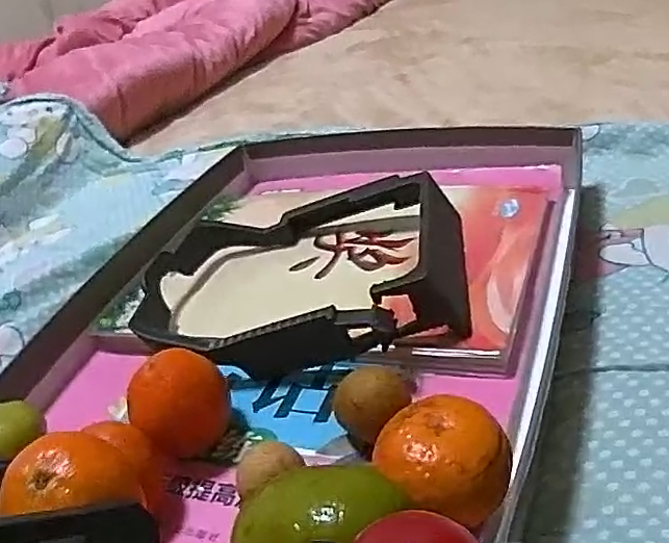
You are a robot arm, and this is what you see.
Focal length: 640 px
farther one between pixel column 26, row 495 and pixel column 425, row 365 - pixel column 425, row 365
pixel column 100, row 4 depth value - 259 centimetres
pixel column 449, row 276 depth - 25 centimetres
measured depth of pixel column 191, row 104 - 77 centimetres
